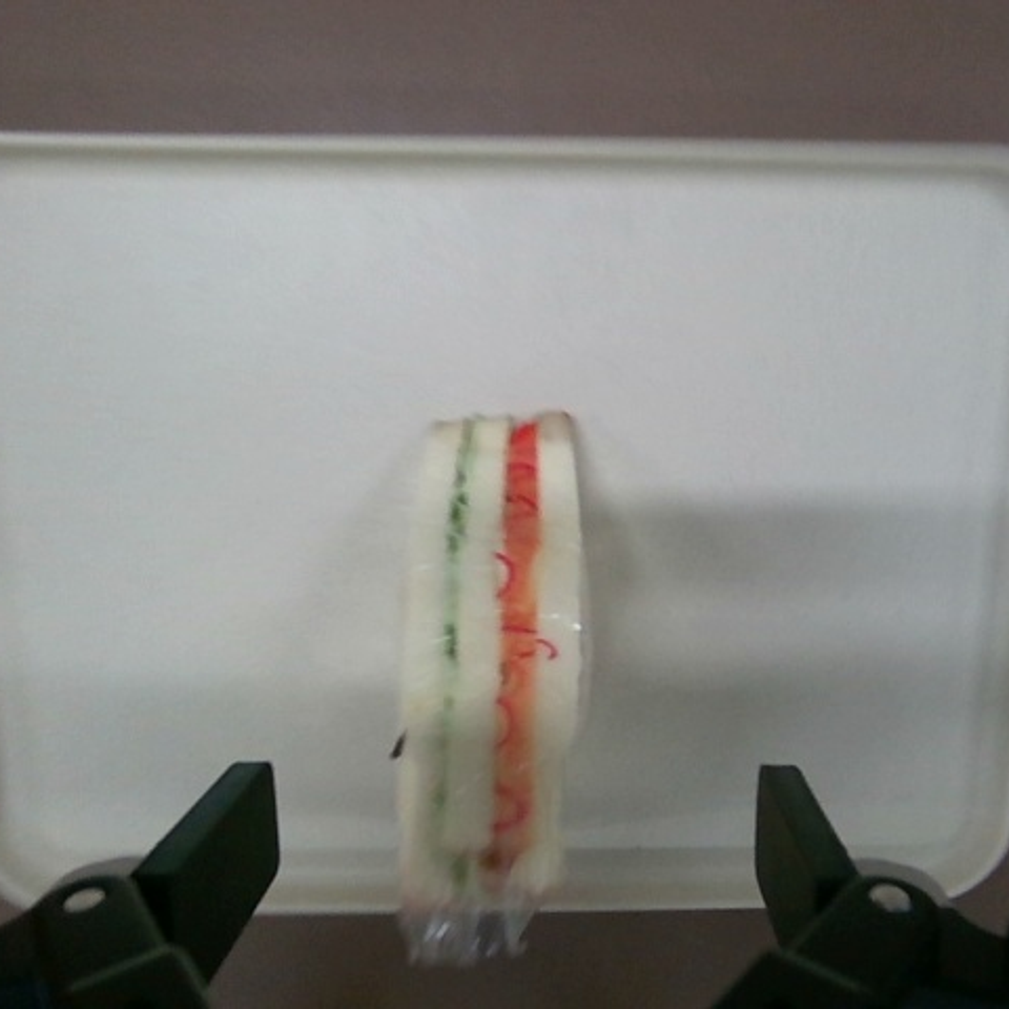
Taking its longest dimension, the sandwich measures about 16.0 cm.
